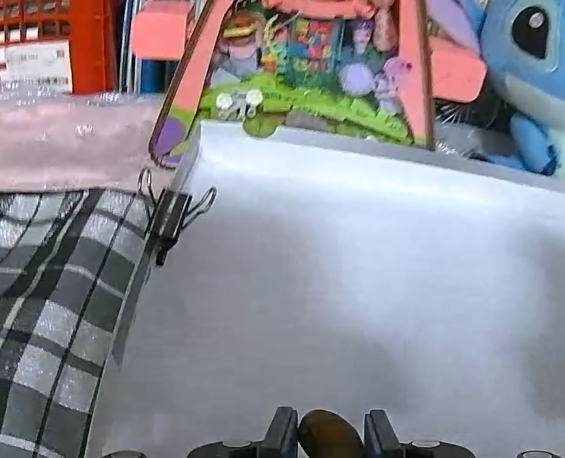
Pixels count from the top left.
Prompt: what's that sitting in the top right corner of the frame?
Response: It's a blue cartoon-style toy with a big dark eye, only partly in view.

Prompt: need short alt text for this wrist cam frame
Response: A gripper holds a rounded object over a white tray, with a checked cloth to the left and colorful toys behind.

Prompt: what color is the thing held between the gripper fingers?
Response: It's dark brown.

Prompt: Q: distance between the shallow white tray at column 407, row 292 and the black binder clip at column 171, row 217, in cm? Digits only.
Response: 12.1

